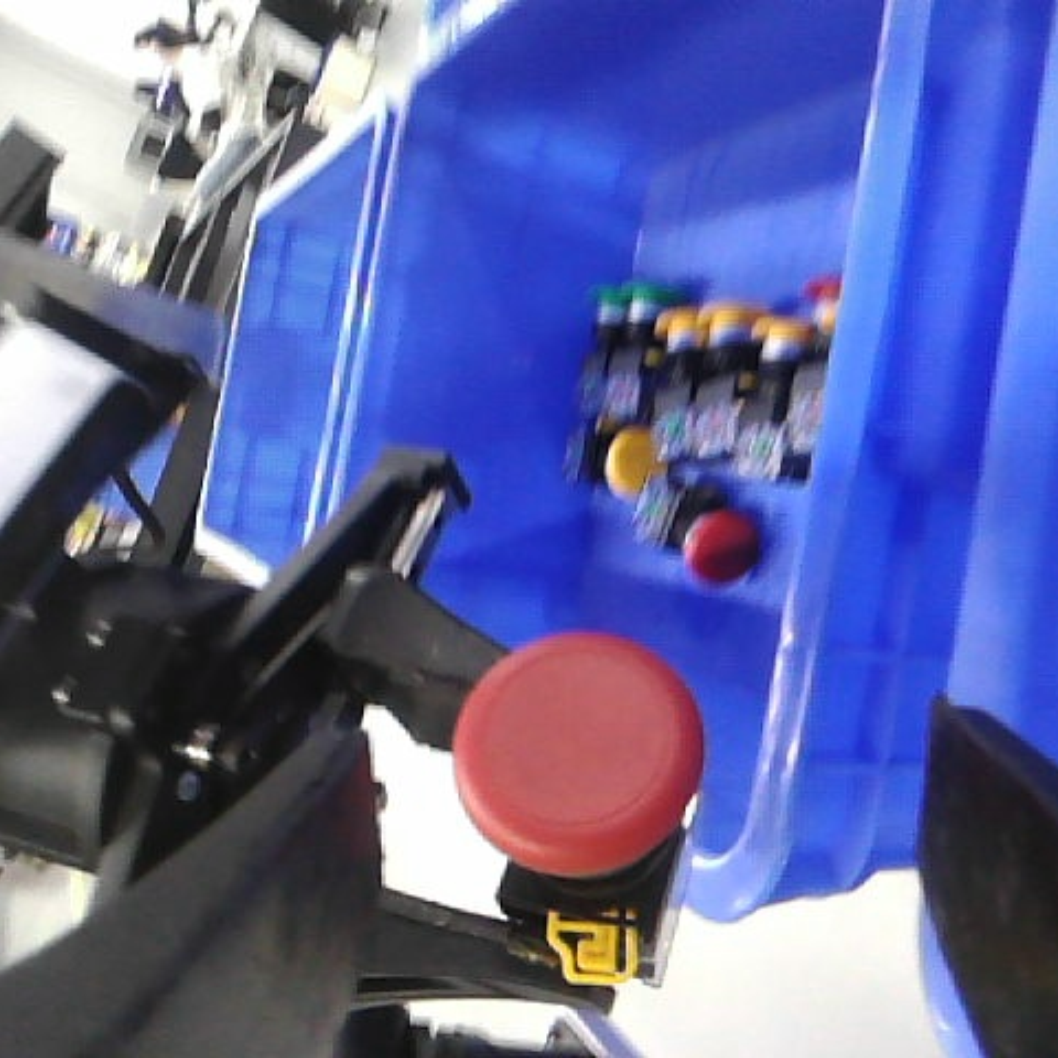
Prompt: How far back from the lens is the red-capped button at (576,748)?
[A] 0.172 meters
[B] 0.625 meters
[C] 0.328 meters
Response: A

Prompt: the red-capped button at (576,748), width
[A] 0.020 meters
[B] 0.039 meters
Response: B

